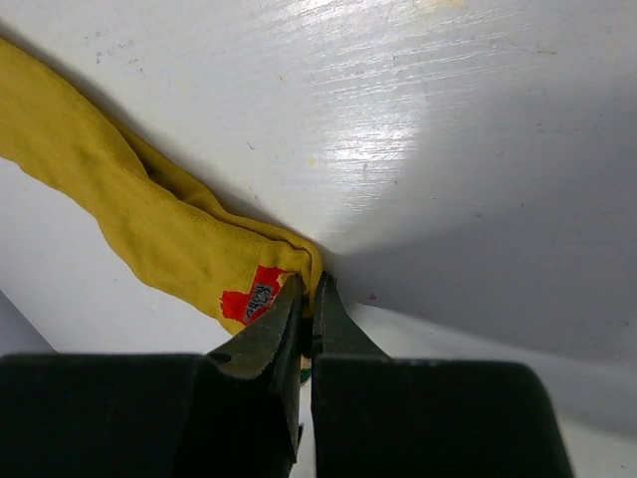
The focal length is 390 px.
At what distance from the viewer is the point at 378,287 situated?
13.3 cm

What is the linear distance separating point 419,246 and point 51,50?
16.0cm

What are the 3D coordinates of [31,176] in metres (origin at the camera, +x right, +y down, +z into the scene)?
(-0.180, -0.037, 0.236)

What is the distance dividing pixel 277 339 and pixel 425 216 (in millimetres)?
52

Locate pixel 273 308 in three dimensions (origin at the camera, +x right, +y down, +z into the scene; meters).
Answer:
(-0.015, 0.019, 0.106)

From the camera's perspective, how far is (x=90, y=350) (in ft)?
1.490

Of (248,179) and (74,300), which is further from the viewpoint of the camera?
(74,300)

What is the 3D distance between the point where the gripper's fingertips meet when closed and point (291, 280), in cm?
1.7

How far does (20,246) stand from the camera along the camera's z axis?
0.347 m

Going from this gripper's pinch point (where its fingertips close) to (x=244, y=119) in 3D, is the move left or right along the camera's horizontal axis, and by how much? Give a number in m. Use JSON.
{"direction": "left", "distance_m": 0.020}

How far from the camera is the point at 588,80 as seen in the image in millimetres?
71

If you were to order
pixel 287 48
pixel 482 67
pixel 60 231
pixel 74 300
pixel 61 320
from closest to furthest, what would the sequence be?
pixel 482 67 < pixel 287 48 < pixel 60 231 < pixel 74 300 < pixel 61 320

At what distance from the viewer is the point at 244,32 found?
0.339ft

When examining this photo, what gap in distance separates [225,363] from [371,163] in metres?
0.064

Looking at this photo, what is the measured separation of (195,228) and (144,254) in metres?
0.051

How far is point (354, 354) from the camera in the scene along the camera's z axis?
0.251 feet

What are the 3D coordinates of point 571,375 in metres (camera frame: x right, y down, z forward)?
(0.071, 0.040, 0.112)

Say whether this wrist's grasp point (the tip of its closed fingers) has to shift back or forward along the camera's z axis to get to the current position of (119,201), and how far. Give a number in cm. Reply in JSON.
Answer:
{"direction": "forward", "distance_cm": 2.8}

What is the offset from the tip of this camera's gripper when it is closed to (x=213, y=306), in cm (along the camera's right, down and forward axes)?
(-4.8, 1.4, 3.5)

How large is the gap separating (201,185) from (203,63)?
4.8cm

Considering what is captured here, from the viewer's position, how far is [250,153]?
0.423 ft

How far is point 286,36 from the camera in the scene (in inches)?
3.85

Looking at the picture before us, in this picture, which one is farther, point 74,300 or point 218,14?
point 74,300

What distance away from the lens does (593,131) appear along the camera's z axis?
75 mm

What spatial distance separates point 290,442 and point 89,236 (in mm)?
225

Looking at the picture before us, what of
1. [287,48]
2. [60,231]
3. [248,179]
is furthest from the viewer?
[60,231]

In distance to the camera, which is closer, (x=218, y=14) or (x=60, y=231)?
(x=218, y=14)
